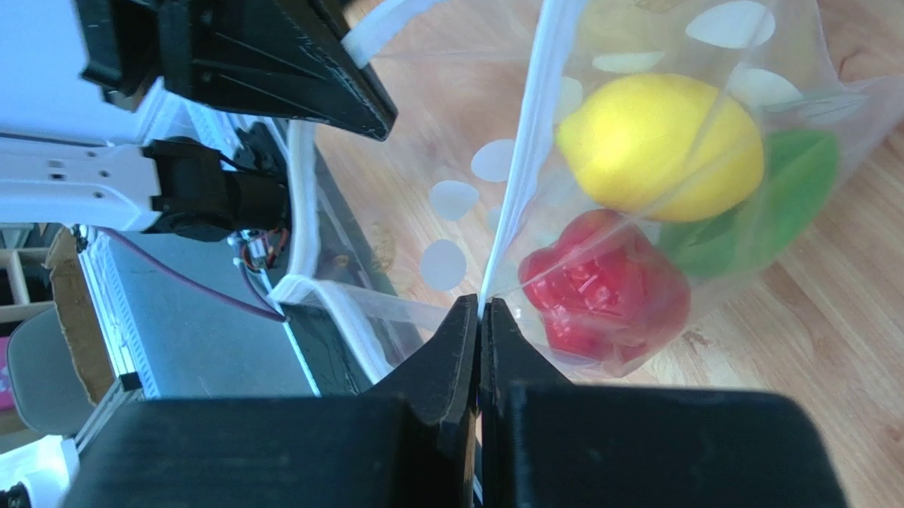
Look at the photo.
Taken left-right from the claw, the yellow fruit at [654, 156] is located 3.4in to the right.
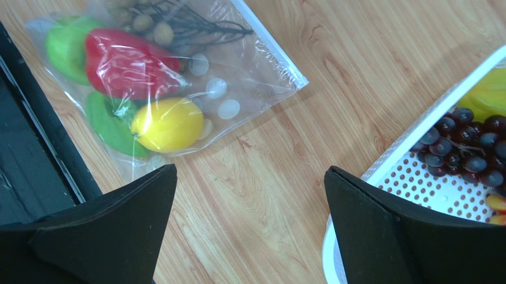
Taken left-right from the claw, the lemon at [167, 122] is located 3.5in to the left.
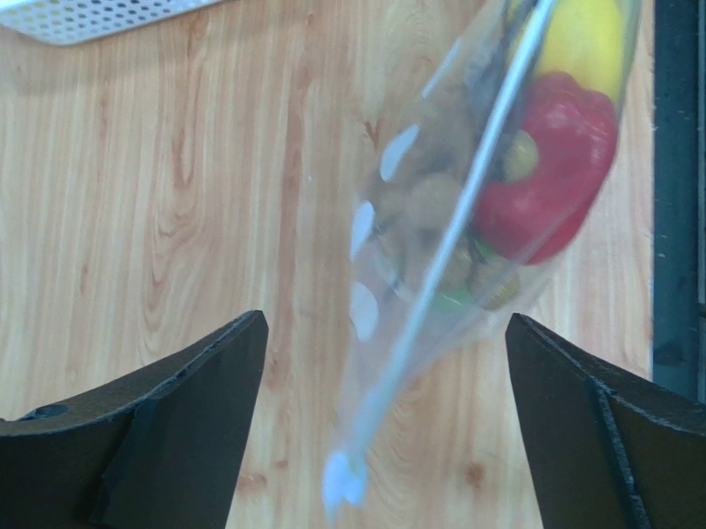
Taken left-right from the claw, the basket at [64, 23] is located 10.2in to the left.
